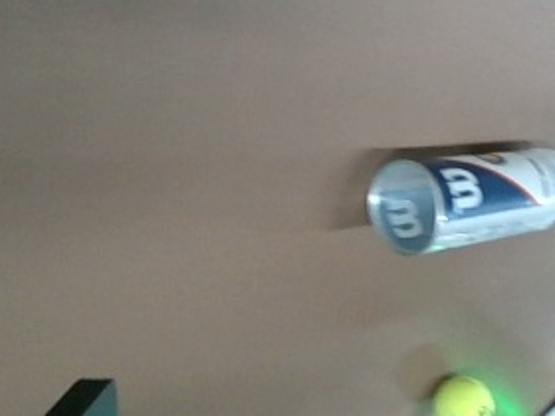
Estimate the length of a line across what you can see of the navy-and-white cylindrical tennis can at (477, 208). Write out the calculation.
Physical size: about 7.2 cm
Opposite edges: (472, 155), (480, 240)
Apparent size = sqrt((480 - 472)^2 + (240 - 155)^2) = 85 px
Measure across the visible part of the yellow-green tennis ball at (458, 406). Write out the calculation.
Physical size: about 7.1 cm
Opposite edges: (433, 406), (494, 406)
Apparent size = 494 - 433 = 61 px
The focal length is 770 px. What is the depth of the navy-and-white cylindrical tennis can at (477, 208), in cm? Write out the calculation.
Depth = focal length * physical size / apparent size = 770 * 7.2 / 85 = 65.2 cm
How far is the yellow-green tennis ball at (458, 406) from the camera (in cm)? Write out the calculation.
Depth = focal length * physical size / apparent size = 770 * 7.1 / 61 = 89.6 cm
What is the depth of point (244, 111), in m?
0.496
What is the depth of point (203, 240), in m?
0.531
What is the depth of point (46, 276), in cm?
46.2
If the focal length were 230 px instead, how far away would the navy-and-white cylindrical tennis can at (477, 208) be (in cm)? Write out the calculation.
Depth = focal length * physical size / apparent size = 230 * 7.2 / 85 = 19.5 cm
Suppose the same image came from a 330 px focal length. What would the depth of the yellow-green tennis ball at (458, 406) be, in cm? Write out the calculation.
Depth = focal length * physical size / apparent size = 330 * 7.1 / 61 = 38.4 cm
